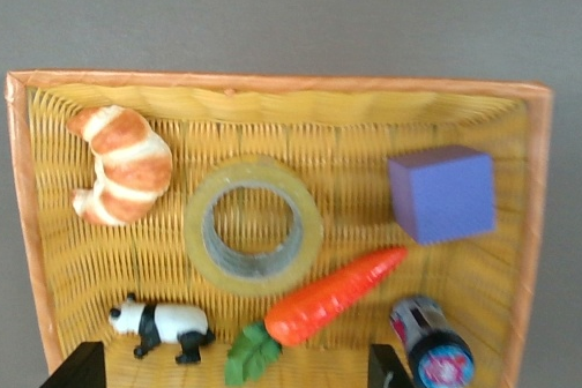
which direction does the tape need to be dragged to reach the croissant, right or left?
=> left
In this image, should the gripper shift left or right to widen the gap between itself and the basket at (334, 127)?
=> left
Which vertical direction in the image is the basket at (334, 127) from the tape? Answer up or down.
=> up
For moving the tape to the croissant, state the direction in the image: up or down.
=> up
